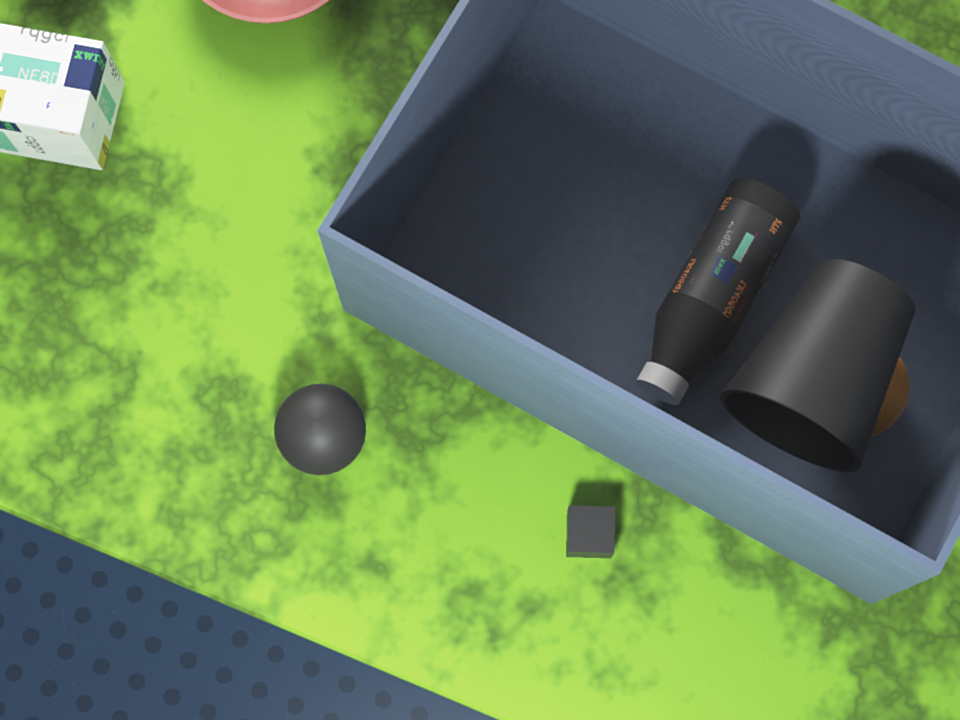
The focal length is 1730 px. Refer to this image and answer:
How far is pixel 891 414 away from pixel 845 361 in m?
0.098

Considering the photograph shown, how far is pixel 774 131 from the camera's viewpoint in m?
1.140

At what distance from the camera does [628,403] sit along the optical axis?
931 millimetres

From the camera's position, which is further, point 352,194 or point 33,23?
point 33,23

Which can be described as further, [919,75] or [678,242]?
[678,242]

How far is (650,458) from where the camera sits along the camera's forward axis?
40.47 inches

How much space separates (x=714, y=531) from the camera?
3.551 ft

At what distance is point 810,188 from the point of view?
1130 millimetres

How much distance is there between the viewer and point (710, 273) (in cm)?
106.7

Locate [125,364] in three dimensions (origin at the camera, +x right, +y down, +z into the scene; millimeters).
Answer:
(-227, 3, 1110)

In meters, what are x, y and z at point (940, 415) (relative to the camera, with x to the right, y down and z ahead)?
(0.291, 0.035, 1.095)

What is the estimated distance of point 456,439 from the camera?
1.097m

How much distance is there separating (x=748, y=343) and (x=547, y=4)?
266 millimetres

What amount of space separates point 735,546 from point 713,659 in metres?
0.071

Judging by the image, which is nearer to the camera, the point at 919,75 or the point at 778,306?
the point at 919,75

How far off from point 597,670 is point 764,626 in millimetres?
107

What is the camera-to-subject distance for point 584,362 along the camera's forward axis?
1.105 meters
